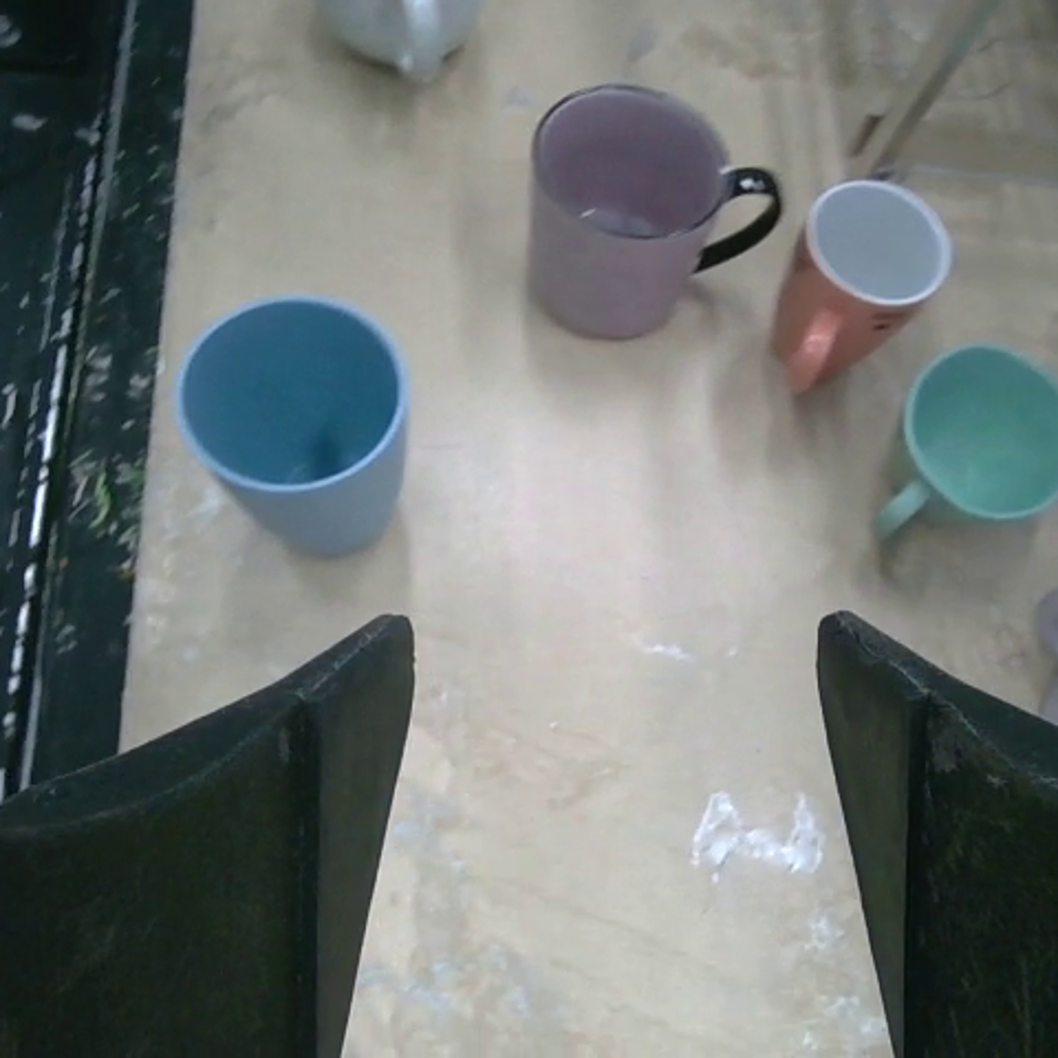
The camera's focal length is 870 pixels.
Query: If a gripper meant to grasp the rightmost of the blue cup @ <294, 386> or the black handle in the image slipped onto the other one, which did it end up grasping?
Result: the blue cup
Query: Suppose the black handle gets flicked horizontally so it crosses the whole picture before leaving. Does it go left or right?
Result: left
Query: With the camera looking straight north, which compass direction, west or east, leads from the lavender cup @ <633, 175> toward the blue cup @ <294, 386>?
Result: west
